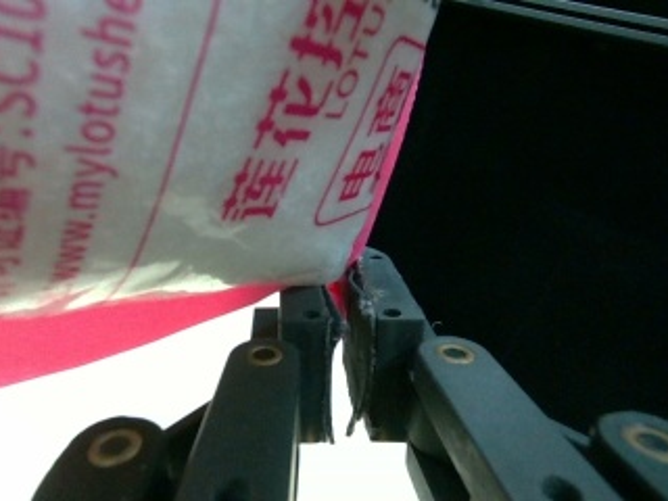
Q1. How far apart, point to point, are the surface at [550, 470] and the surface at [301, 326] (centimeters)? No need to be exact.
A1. Approximately 4cm

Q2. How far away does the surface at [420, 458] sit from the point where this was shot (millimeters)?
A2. Approximately 74mm

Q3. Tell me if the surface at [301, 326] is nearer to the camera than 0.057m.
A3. No

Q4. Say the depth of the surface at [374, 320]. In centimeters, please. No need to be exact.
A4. Approximately 8cm

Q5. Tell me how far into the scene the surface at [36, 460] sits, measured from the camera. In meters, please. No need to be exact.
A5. Approximately 0.15m

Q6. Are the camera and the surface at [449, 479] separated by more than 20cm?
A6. No

